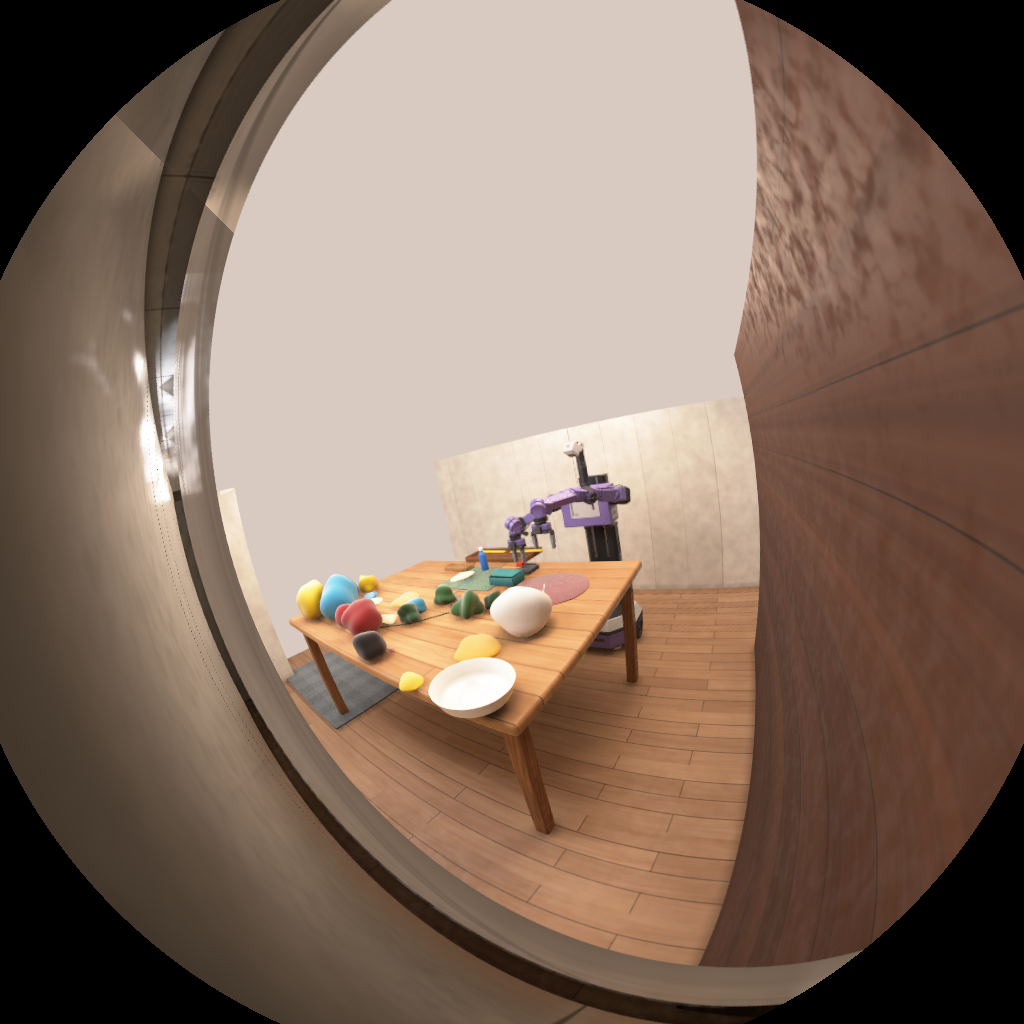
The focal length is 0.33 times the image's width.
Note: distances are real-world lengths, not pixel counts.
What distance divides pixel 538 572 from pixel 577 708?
0.814 m

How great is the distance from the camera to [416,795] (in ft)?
3.756

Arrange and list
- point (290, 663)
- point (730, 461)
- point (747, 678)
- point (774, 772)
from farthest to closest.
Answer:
point (290, 663) → point (730, 461) → point (747, 678) → point (774, 772)

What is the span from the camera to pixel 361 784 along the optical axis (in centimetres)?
120.0

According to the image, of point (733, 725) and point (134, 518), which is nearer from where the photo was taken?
point (134, 518)

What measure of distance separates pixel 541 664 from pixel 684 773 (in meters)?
0.904

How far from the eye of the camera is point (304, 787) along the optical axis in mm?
1123

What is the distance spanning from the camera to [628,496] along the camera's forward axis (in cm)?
196.3

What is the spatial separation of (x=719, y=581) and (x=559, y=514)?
1665mm

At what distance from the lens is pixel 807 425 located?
19.08 inches

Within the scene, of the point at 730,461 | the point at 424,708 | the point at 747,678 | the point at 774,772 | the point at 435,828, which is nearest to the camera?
the point at 774,772

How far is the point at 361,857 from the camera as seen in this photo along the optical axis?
2.485 feet

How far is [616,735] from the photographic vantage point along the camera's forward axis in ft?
4.463

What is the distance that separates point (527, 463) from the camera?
133.73 inches

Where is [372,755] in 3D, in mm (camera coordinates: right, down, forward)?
(-772, 1348, 1426)

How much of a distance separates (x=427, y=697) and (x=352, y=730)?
4.354 ft

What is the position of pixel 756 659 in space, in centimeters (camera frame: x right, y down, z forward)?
(139.6, 84.2, 145.3)

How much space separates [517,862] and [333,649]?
1.176m

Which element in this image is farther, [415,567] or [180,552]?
[415,567]

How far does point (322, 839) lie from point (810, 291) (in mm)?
1539

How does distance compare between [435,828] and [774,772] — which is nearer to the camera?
[774,772]

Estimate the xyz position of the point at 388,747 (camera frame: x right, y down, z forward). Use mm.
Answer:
(-694, 1323, 1495)

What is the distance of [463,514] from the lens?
4050 millimetres
